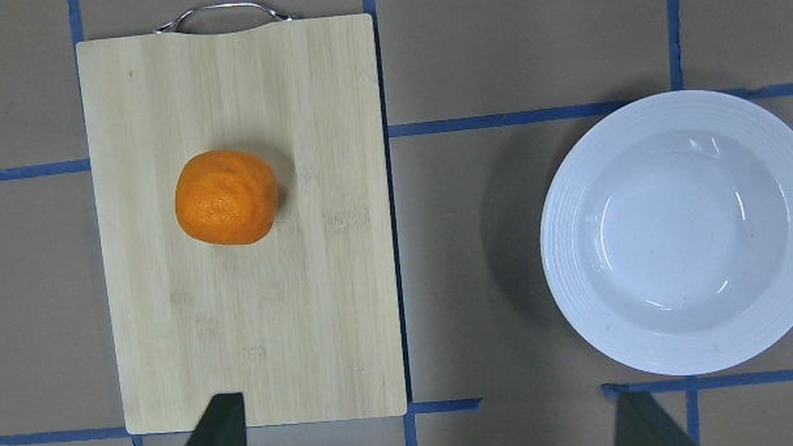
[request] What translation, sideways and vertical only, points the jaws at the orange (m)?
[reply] left 0.121 / up 0.029
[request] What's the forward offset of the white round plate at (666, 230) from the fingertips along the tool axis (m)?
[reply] 0.334
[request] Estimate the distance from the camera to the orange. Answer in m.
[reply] 0.434
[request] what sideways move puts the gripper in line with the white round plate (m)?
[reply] right 0.223
